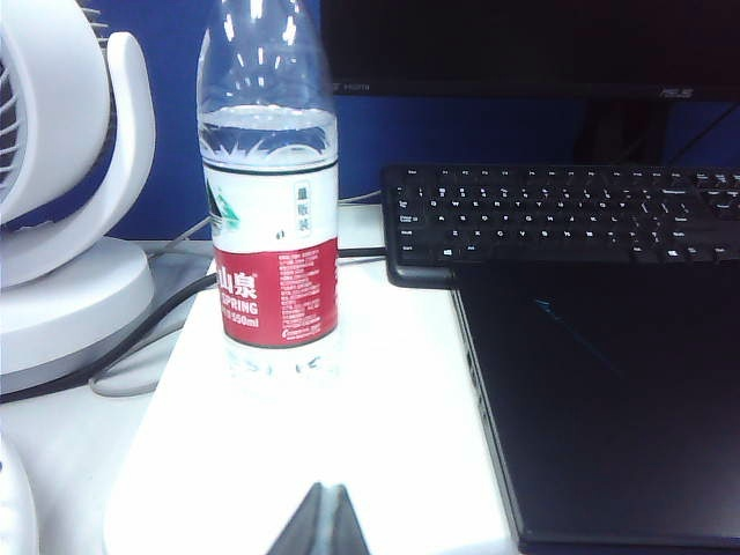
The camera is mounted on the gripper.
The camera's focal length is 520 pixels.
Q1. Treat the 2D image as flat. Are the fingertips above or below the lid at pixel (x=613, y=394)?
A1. Below.

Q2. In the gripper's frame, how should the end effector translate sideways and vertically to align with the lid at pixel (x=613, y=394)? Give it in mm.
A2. 122mm right, then 95mm down.

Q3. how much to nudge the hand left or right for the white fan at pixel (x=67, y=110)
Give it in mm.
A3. 192mm left.

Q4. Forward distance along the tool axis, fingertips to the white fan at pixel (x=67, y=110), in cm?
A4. 27.9cm.

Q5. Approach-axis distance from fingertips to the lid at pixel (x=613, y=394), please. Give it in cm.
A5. 13.4cm.

